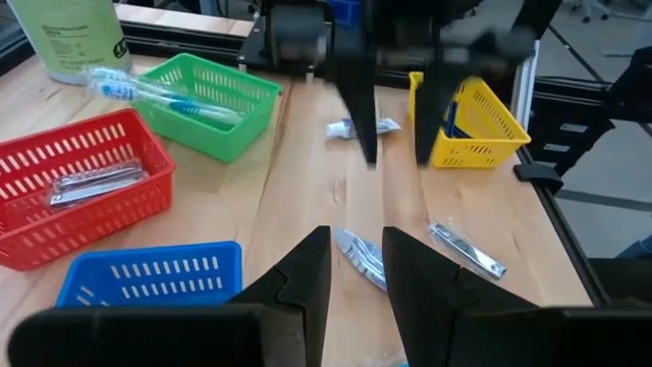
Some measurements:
The green basket at pixel [211, 83], left of the hand or right of it?
left

The red basket at pixel [44, 232] - right of the hand or not?
no

Operator here: in the gripper camera, should I jog up or down to aim at the green basket at pixel [211, 83]?
up

Is the red basket at pixel [44, 232] still farther away than 0.2 meters along the line the tool tip is pointing?
no

How much more must the gripper move forward for its fingers to be level with the green basket at pixel [211, 83], in m?
0.365

